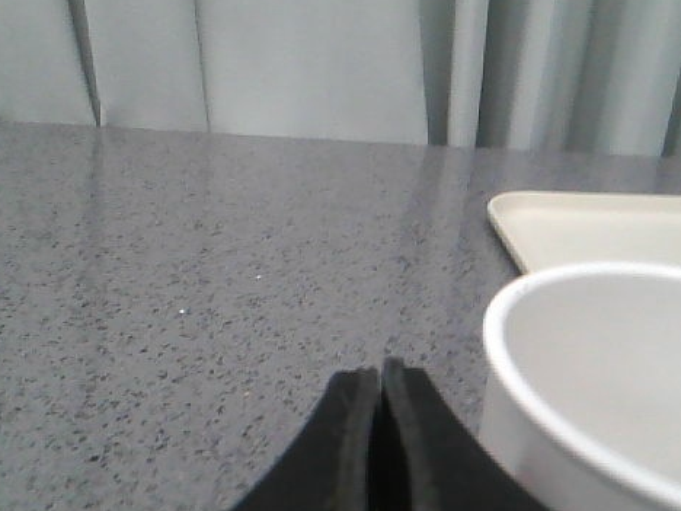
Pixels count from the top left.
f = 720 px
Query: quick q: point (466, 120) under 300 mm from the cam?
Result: nope
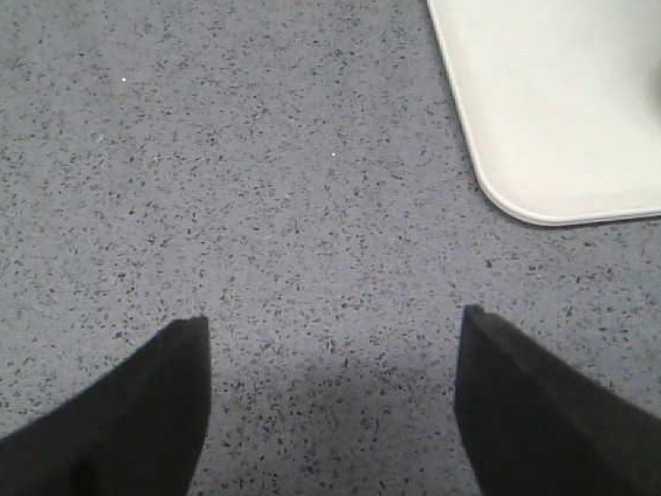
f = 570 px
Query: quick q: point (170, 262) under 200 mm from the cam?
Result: nope
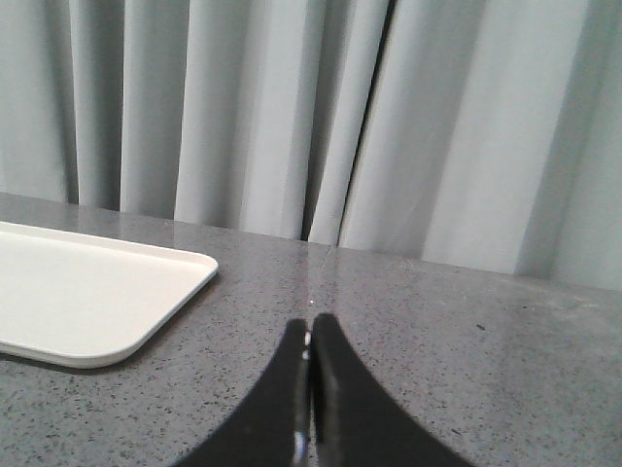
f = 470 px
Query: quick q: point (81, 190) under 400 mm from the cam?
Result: nope
